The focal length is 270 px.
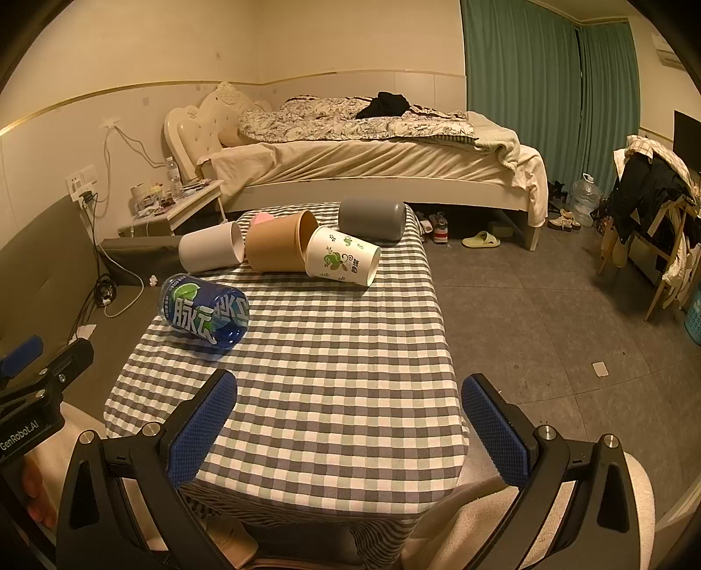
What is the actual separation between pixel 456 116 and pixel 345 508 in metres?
2.25

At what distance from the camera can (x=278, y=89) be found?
2.13m

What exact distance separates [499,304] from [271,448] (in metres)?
1.11

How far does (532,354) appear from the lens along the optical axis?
32.11 inches

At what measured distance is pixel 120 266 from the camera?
0.75m

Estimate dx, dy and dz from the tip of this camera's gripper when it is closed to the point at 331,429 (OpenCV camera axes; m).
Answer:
(-0.018, 0.077, 0.078)

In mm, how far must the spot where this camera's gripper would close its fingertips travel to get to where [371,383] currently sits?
123

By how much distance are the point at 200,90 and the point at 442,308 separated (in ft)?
6.84

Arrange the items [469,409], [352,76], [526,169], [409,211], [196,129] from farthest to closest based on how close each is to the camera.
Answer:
[352,76] > [196,129] > [526,169] > [409,211] > [469,409]

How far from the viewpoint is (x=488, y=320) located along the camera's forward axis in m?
0.97

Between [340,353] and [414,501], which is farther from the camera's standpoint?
[340,353]

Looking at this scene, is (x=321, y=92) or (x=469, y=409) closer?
(x=469, y=409)

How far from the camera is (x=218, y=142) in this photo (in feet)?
4.76

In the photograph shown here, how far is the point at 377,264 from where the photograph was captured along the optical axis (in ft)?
1.20

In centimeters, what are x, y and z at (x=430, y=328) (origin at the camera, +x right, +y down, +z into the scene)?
(8.9, 3.8, 29.0)

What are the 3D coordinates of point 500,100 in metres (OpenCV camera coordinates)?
(1.578, -2.036, 1.967)

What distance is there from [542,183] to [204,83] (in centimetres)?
230.8

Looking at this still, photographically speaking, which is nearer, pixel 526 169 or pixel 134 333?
pixel 134 333

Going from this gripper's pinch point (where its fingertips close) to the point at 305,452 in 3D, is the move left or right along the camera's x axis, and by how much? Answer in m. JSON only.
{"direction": "left", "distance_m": 0.038}

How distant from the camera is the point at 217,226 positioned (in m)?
0.39

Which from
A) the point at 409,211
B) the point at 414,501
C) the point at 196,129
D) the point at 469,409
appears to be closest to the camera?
the point at 469,409

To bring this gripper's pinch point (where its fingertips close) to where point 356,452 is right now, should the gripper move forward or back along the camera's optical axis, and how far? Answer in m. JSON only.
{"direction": "forward", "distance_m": 0.060}

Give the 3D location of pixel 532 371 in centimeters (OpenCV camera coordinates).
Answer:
(63.5, 27.0, 76.1)

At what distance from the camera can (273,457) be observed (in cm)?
18.7

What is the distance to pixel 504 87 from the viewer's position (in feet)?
6.12

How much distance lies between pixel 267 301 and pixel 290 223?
10.6 centimetres

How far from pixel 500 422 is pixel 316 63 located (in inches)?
119.15
